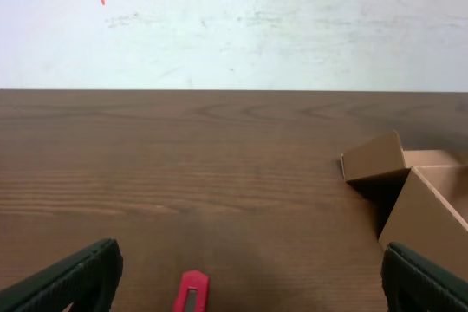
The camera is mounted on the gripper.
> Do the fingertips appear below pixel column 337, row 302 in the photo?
no
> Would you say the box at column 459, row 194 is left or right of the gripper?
right
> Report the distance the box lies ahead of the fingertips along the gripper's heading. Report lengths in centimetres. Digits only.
15.7
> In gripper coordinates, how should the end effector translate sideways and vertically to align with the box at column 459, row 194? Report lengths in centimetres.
20.4 right, 8.0 down
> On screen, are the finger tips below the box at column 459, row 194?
yes
